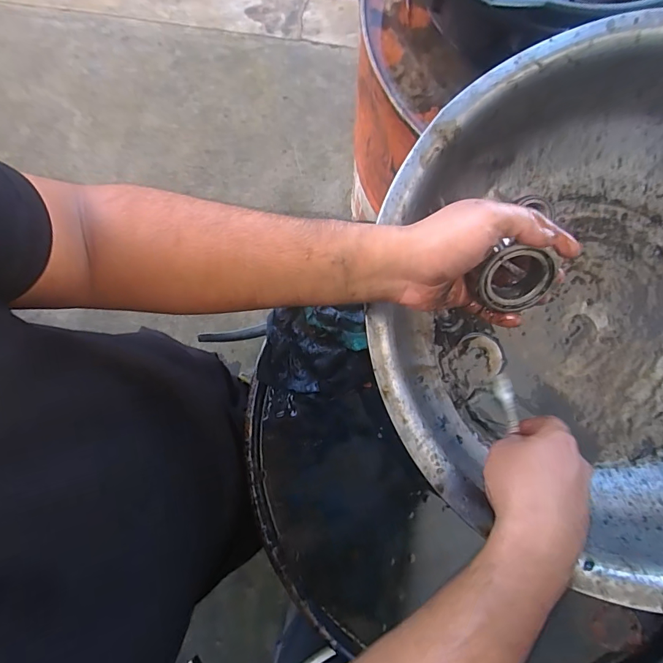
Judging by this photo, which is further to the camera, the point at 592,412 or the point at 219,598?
the point at 219,598

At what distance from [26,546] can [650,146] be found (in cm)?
67.8

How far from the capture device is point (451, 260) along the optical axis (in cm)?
29.0

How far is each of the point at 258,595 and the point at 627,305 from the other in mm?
1251

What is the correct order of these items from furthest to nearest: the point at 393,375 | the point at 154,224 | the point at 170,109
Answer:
the point at 170,109, the point at 393,375, the point at 154,224

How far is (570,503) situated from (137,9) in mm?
2139

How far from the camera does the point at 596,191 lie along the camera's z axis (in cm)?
51.9

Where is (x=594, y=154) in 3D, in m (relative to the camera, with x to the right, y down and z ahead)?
(0.321, -0.216, 0.511)

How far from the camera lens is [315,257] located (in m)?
0.299

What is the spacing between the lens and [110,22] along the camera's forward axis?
160.1 cm

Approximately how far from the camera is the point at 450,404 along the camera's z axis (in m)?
0.494

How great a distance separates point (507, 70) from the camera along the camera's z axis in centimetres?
39.1

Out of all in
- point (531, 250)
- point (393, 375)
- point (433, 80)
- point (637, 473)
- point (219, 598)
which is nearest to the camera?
point (531, 250)

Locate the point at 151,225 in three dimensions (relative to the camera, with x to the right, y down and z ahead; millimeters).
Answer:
(-123, -72, 285)

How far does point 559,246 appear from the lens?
0.341 m

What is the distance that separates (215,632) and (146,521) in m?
1.238

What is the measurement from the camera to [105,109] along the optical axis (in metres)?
1.548

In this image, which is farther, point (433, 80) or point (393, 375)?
point (433, 80)

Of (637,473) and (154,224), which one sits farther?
(637,473)

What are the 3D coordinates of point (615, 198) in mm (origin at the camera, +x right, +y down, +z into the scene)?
(351, -165, 518)

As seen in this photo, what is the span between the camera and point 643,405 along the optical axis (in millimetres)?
496

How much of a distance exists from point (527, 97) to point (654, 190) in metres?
0.224

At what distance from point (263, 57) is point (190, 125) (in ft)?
1.335
